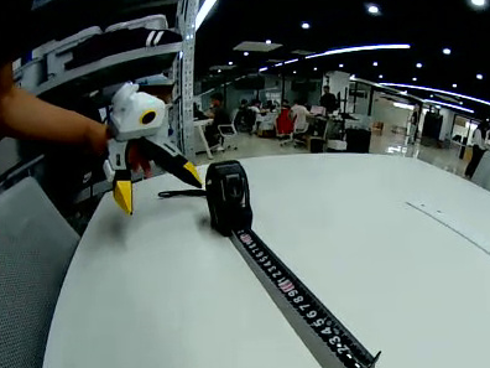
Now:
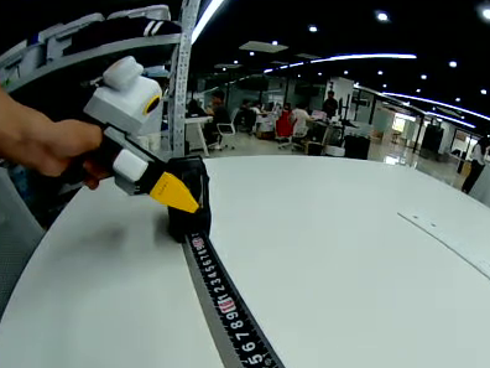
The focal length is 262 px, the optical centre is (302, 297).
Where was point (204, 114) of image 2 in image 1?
[205, 117]
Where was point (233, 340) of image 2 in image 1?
[298, 311]
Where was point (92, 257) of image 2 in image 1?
[140, 254]
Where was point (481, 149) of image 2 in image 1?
[482, 133]
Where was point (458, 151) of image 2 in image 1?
[459, 137]
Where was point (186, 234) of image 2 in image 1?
[232, 230]
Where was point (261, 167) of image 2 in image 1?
[279, 167]
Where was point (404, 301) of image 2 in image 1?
[423, 277]
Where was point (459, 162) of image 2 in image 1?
[461, 148]
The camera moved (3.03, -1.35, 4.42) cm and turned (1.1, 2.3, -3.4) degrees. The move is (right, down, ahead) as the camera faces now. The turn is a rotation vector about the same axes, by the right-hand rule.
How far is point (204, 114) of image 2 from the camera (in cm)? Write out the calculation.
Match in image 1: (205, 117)
Lens distortion: too large to triangulate
Depth: about 329.4 cm
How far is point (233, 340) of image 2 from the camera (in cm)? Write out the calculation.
Match in image 1: (298, 311)
Lens distortion: small
Corrected for the turn = (298, 311) rotated by (-1.1, -2.3, 3.4) degrees = (286, 315)
Parallax in x = 286 - 233 = 53 px
Pixels from centre = 286 - 302 = -16 px
Depth = (focal length * move right - pixels from centre * move ahead) / parallax = (262 * 3.03 - (-16) * 4.42) / 53 = (793.86 - (-70.72)) / 53 = 864.58 / 53 = 16.3 cm
